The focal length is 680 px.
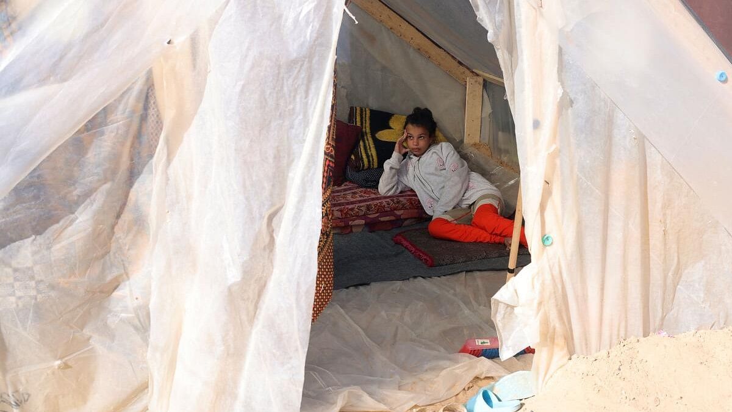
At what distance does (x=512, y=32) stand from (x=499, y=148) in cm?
249

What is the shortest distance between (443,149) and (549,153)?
2.27 meters

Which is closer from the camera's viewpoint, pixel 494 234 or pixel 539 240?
pixel 539 240

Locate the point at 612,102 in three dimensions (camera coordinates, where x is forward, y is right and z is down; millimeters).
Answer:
(2070, 749, -316)

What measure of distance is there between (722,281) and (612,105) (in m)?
0.67

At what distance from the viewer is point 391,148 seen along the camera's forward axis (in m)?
4.77

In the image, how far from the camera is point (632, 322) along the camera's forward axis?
218cm

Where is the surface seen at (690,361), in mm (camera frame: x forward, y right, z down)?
(2133, 1016, 488)

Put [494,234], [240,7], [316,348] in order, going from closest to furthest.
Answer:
[240,7] → [316,348] → [494,234]

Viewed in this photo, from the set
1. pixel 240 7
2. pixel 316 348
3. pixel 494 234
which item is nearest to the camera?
pixel 240 7

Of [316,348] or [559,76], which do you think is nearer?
[559,76]

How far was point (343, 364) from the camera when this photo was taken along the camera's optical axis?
2.59 metres

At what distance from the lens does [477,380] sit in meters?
2.48

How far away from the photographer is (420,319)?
296 centimetres

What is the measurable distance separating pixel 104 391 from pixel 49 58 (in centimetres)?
101

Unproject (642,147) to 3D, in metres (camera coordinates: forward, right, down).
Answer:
(2.11, 0.86, -0.18)

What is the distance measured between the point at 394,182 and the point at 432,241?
28.6 inches

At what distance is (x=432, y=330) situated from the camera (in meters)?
2.87

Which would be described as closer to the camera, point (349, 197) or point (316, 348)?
point (316, 348)

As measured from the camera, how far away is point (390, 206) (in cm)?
425

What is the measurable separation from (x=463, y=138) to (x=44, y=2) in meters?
3.22

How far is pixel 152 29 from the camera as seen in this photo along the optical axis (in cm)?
185

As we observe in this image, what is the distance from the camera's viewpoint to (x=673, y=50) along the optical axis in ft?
6.64
